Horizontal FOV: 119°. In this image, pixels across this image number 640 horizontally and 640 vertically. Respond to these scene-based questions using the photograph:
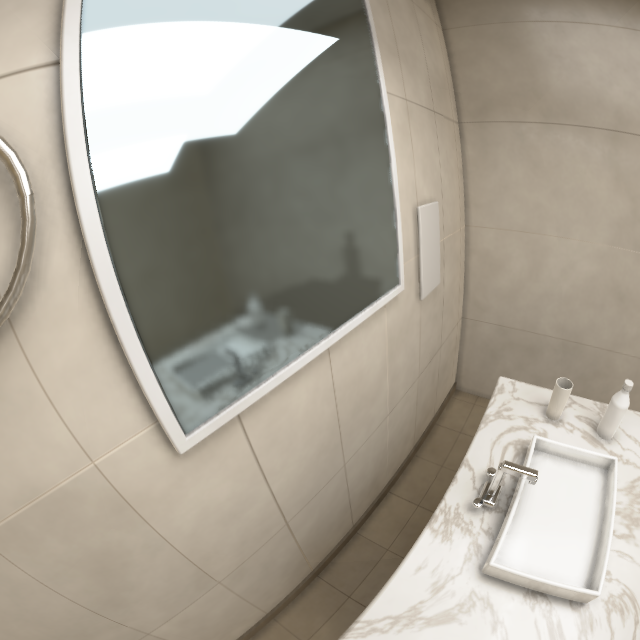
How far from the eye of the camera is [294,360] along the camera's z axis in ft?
2.233

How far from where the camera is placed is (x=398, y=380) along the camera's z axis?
122.1 centimetres

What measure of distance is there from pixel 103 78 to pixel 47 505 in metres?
0.664

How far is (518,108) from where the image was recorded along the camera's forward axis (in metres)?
1.086

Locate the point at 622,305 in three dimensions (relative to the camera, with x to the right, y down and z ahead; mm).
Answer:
(1649, -79, 1104)

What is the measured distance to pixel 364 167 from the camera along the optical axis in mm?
739

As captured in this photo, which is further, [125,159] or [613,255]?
[613,255]

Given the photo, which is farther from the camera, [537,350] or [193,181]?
[537,350]

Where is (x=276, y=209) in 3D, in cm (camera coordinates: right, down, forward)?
(-8.3, -21.0, 55.7)

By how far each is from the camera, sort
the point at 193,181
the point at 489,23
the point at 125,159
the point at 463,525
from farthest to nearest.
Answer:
the point at 489,23
the point at 463,525
the point at 193,181
the point at 125,159

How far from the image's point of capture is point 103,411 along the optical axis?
0.389m

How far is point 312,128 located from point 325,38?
0.906 ft

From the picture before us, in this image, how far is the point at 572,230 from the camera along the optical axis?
1.184 m

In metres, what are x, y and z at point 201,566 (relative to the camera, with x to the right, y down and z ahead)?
(-0.309, 0.642, 0.581)

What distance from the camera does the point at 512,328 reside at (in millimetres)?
1647

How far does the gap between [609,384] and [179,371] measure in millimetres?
2193

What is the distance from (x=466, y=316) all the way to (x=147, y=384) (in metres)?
1.870

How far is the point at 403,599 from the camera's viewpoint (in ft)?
1.380

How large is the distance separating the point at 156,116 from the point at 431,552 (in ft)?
3.122

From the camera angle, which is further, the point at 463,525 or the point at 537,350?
the point at 537,350

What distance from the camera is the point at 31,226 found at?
0.236 meters

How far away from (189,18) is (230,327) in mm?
568

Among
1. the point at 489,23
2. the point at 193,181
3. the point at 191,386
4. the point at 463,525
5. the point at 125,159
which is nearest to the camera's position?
the point at 125,159
